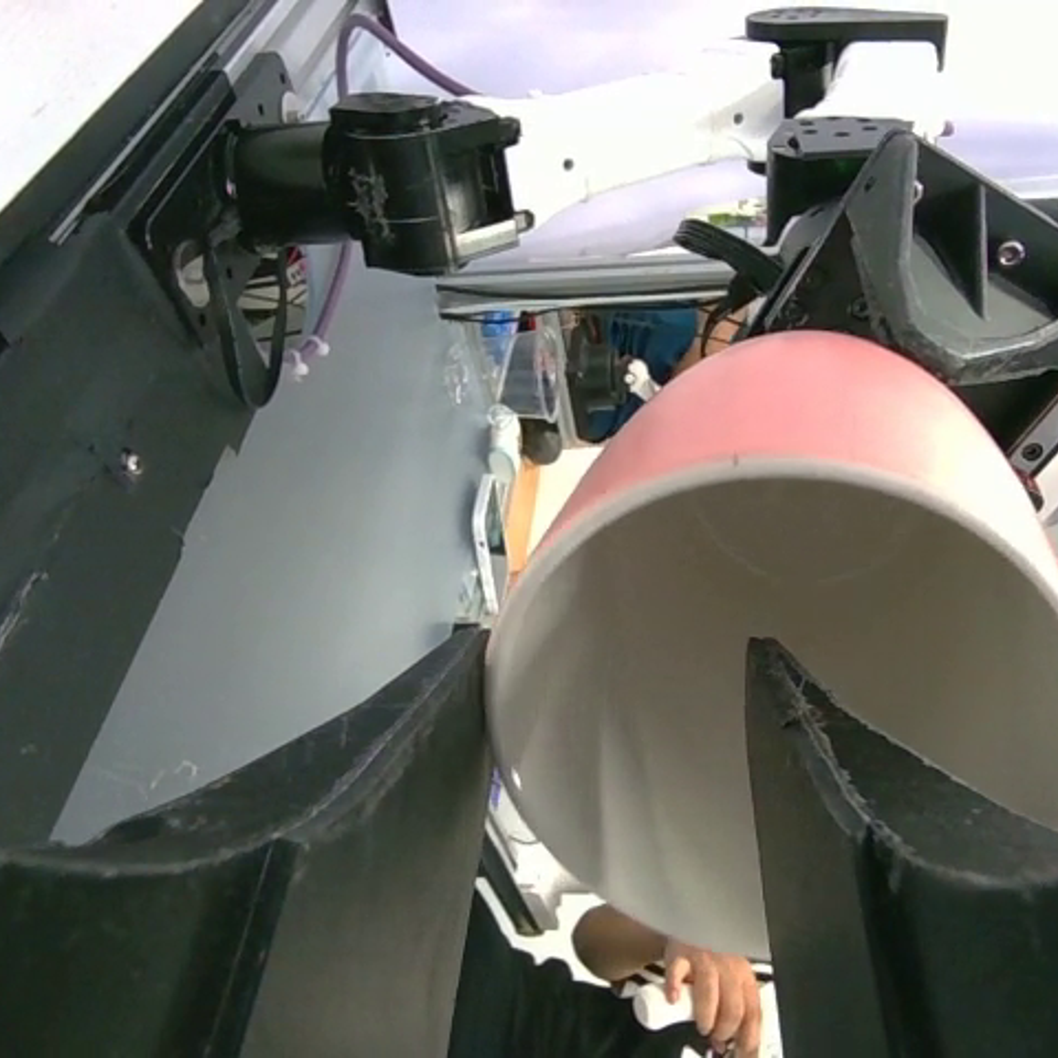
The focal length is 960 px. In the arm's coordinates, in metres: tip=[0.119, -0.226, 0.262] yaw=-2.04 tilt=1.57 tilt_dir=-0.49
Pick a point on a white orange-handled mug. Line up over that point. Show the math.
White orange-handled mug: at (942, 596)
Going straight down, the gripper lands at: (621, 648)
Error right in the picture ~ 0.007 m
Error up in the picture ~ 0.013 m
Picture right, in the arm's axes = (cos(yaw), sin(yaw)) = (cos(-2.04), sin(-2.04)) = (-0.452, -0.892)
Picture up, in the arm's axes = (-sin(yaw), cos(yaw)) = (0.892, -0.452)
Move = error right * picture right + error up * picture up = 0.007 * (-0.452, -0.892) + 0.013 * (0.892, -0.452) = (0.008, -0.012) m
Goal = tip + move = (0.119, -0.226) + (0.008, -0.012) = (0.127, -0.238) m
Distance to move = sqrt(0.008**2 + (-0.012)**2) = 0.014 m
Lined up before moving (within 0.02 m)? 0.014 < 0.02, so yes
